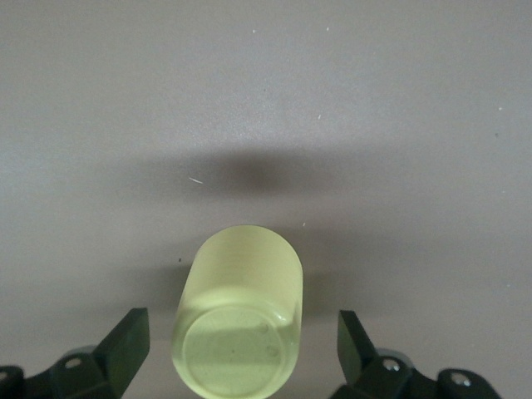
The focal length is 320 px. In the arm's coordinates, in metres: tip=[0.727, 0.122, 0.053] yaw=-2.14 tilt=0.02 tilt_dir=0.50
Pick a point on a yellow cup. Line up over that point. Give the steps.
Yellow cup: pixel (239, 312)
Going straight down, the gripper lands at: (246, 317)
Offset right in the picture ~ 0.000 m
Offset up in the picture ~ 0.017 m
Picture right, in the arm's axes = (cos(yaw), sin(yaw)) = (cos(-2.14), sin(-2.14)) = (-0.539, -0.842)
Picture up, in the arm's axes = (-sin(yaw), cos(yaw)) = (0.842, -0.539)
Move = offset right * picture right + offset up * picture up = 0.000 * (-0.539, -0.842) + 0.017 * (0.842, -0.539) = (0.014, -0.009) m
Goal = tip + move = (0.727, 0.122) + (0.014, -0.009) = (0.741, 0.113) m
Length of the move = sqrt(0.014**2 + (-0.009)**2) = 0.017 m
Lined up before moving (within 0.02 m)? 0.017 < 0.02, so yes
